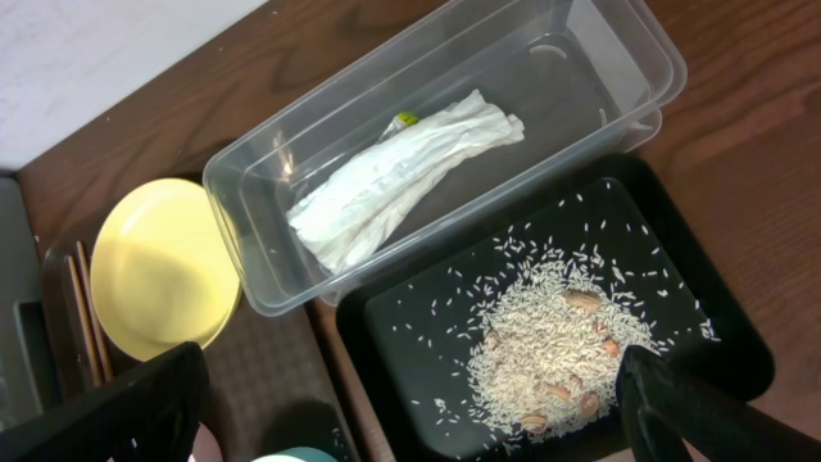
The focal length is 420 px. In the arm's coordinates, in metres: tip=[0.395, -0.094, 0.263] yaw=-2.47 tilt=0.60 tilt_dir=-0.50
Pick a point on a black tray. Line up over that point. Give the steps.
Black tray: pixel (406, 367)
Spot straight below the gripper: (489, 309)
Offset right in the image ≈ -0.072 m
Offset up in the image ≈ -0.052 m
Image right, in the arm's axes = (cos(yaw), sin(yaw)) = (cos(-2.47), sin(-2.47)) = (-0.783, -0.622)
Image up, in the arm's axes = (-sin(yaw), cos(yaw)) = (0.622, -0.783)
Move = offset right × image right + offset up × image up = -0.072 × (-0.783, -0.622) + (-0.052) × (0.622, -0.783) = (0.024, 0.085) m
Goal = tip + move = (0.395, -0.094) + (0.024, 0.085) = (0.419, -0.009) m
Distance to move = √(0.024² + 0.085²) = 0.088 m
Lined up to begin with (within 0.02 m)? 0.088 ≥ 0.02, so no
